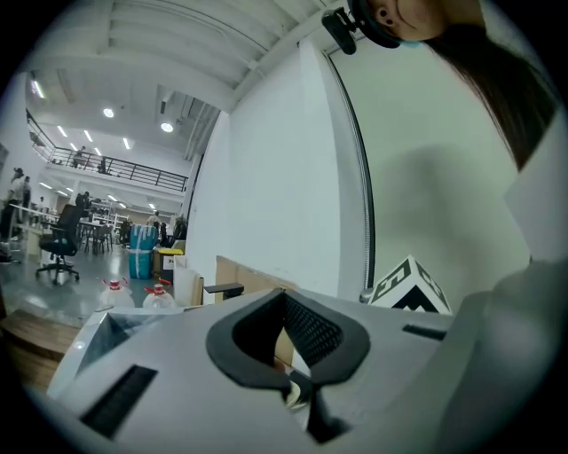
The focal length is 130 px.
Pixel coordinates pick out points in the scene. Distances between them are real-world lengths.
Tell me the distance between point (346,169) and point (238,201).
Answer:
0.520 m
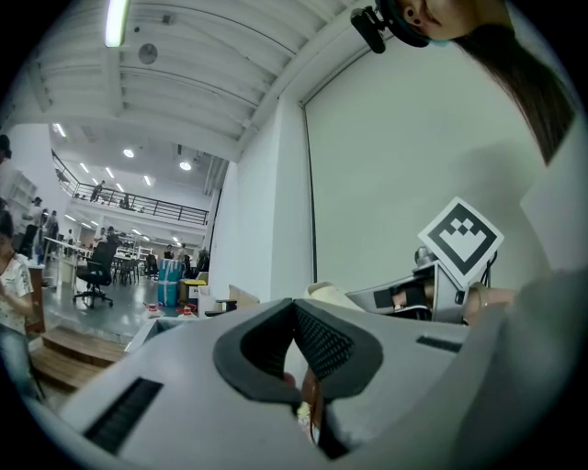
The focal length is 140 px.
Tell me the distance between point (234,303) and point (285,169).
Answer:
0.761 m
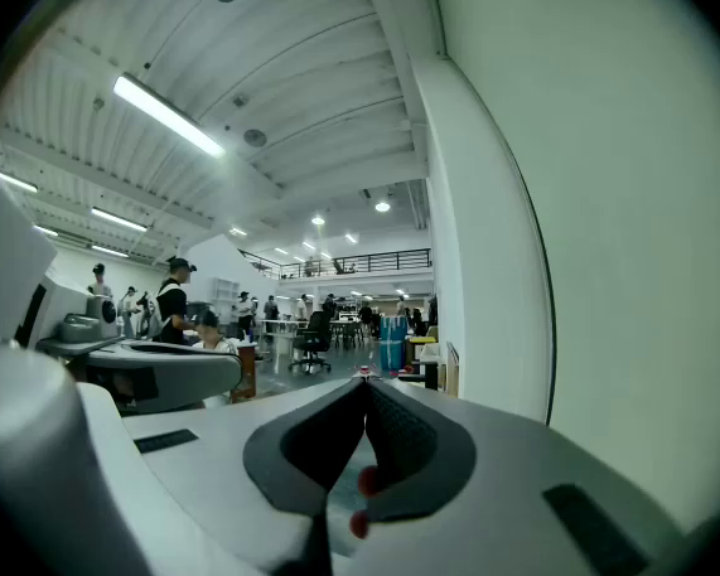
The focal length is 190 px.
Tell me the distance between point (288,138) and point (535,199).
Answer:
2.174 m
